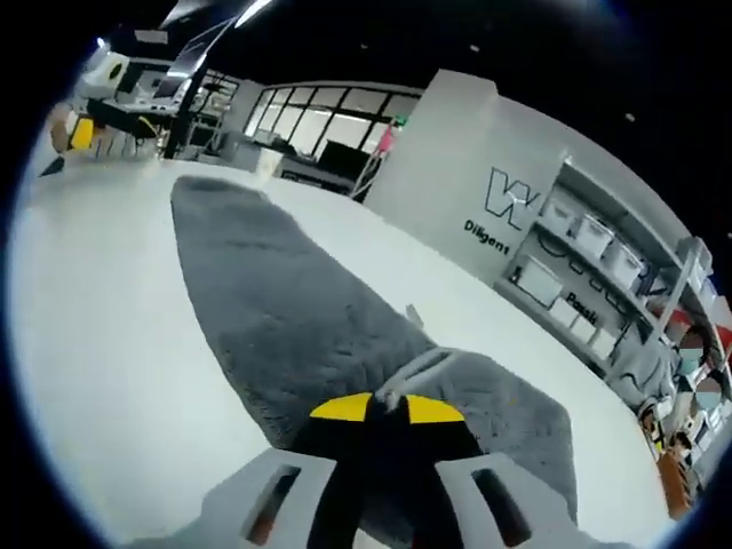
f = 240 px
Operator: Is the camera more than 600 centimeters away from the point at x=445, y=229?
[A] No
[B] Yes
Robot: [A] No
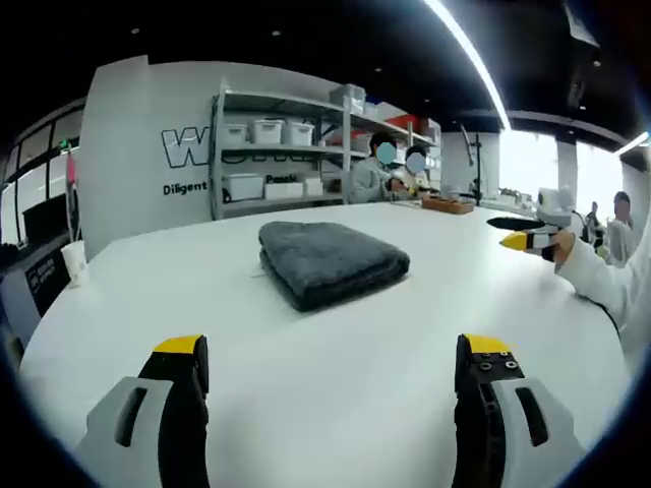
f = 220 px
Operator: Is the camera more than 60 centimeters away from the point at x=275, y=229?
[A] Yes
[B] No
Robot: [B] No
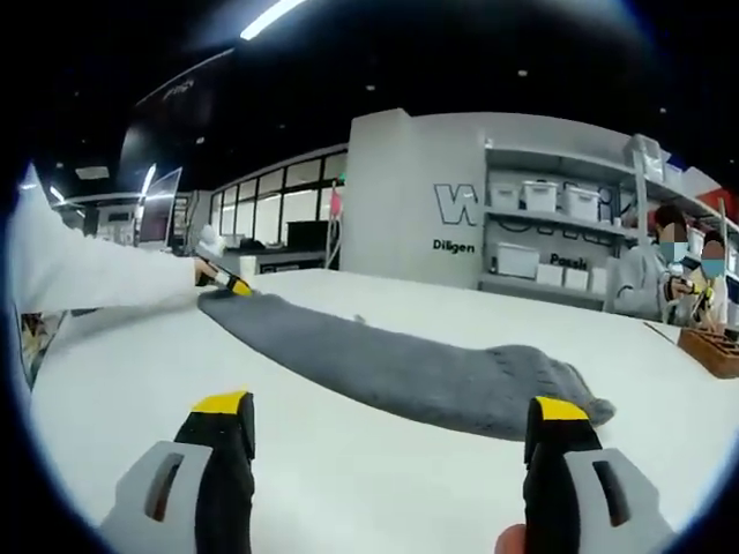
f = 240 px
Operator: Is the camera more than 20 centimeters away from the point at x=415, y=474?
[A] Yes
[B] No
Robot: [B] No
